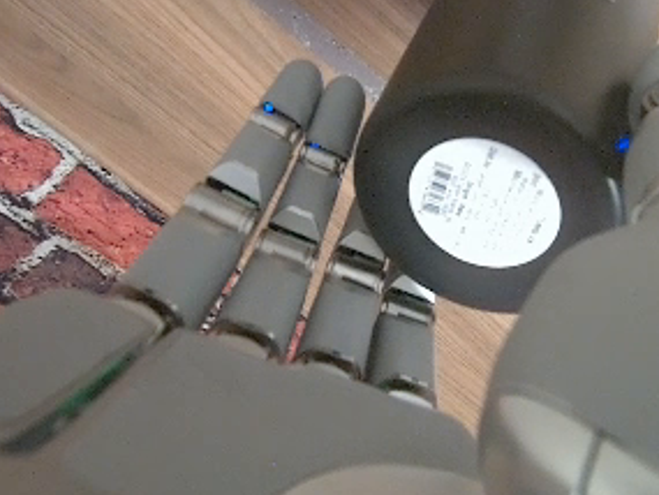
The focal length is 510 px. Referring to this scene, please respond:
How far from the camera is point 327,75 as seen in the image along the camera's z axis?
1.088 feet

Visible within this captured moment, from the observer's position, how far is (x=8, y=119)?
0.51 meters

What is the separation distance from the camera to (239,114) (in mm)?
390

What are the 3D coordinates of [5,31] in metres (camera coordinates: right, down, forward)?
(-0.253, -0.160, 0.447)

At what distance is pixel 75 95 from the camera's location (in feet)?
1.52

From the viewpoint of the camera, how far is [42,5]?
16.07 inches

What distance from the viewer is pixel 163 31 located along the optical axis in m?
0.37

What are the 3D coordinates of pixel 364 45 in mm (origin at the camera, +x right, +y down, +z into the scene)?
(23, -112, 306)

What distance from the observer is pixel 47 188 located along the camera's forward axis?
49.9 centimetres

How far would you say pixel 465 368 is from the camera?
46.9 cm

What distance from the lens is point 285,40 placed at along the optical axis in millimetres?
330

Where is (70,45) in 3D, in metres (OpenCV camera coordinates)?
(-0.194, -0.144, 0.423)
